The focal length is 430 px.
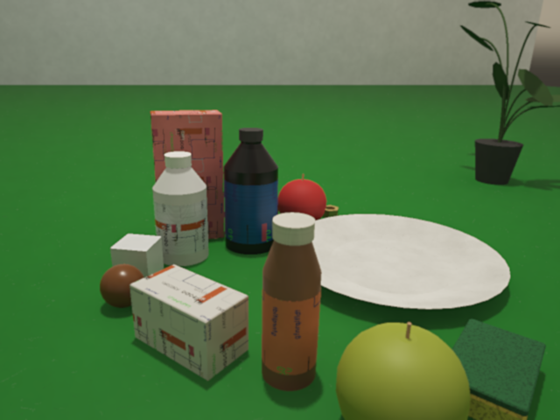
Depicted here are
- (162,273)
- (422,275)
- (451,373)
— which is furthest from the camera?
(422,275)

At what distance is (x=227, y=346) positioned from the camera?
346 mm

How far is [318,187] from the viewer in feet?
2.07

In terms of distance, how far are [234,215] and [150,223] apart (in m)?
0.17

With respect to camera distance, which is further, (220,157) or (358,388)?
(220,157)

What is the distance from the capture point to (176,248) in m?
0.51

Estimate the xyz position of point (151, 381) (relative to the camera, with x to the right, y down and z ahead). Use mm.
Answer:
(-99, 133, 335)

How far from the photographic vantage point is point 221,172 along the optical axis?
22.50 inches

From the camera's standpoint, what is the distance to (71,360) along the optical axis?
0.36m

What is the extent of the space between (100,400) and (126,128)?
4.242 ft

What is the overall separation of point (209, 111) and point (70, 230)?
265 mm

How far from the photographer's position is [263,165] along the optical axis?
20.67 inches

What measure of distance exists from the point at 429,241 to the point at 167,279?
0.37 meters

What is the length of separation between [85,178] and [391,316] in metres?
0.69

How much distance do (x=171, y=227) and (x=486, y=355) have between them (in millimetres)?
344

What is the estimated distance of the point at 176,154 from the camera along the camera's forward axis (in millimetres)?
505

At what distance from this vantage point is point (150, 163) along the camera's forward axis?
1.01 m

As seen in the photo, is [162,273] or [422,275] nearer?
[162,273]

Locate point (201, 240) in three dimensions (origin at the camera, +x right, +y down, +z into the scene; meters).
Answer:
(-0.095, 0.037, 0.524)

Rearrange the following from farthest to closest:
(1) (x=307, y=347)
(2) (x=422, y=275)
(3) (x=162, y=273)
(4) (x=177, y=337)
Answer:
(2) (x=422, y=275) > (3) (x=162, y=273) > (4) (x=177, y=337) > (1) (x=307, y=347)

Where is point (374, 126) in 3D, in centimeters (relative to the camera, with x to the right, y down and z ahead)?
(35.7, -31.7, 164.2)

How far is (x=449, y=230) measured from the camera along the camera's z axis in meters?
0.59

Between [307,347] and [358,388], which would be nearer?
[358,388]
